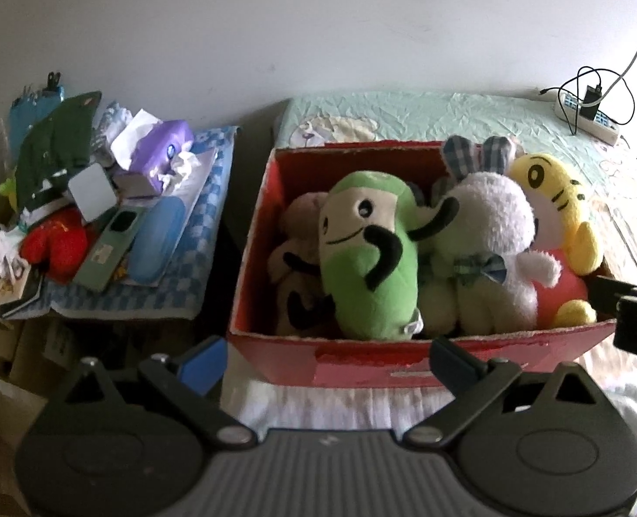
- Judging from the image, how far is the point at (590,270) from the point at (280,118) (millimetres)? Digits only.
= 619
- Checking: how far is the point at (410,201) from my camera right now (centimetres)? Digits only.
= 21.7
